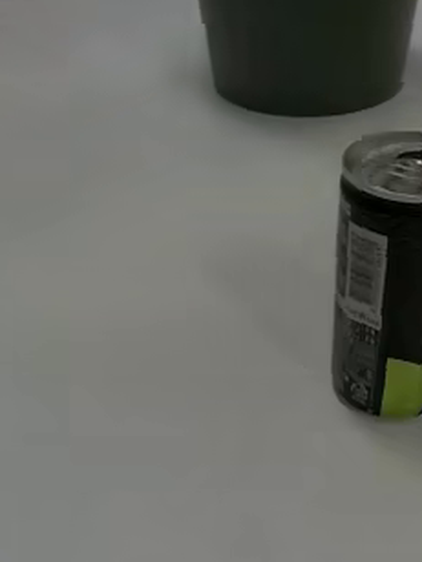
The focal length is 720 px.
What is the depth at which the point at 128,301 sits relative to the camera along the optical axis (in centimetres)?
36.2

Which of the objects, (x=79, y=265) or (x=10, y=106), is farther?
(x=10, y=106)

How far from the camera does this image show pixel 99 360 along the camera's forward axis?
0.32 meters

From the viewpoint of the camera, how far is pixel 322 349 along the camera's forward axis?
32.8 cm

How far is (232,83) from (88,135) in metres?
0.12

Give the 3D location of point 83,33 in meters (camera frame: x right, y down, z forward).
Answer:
(-0.123, -0.239, 0.748)

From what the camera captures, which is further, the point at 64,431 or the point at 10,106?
the point at 10,106

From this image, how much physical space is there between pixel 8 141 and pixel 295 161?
20.2 centimetres

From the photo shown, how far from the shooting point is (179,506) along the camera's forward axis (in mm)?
249

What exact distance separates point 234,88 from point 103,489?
38.9cm

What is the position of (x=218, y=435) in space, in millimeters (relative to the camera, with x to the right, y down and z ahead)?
(3, 61, 281)

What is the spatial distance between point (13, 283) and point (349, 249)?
0.19 m

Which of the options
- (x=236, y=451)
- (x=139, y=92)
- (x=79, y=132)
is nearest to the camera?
(x=236, y=451)

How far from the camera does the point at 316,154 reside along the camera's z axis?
504 mm

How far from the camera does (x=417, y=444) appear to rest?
273mm

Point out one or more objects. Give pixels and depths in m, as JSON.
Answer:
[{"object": "can", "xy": [408, 280], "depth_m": 0.247}]

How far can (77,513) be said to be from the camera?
0.25 meters

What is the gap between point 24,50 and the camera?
709 mm
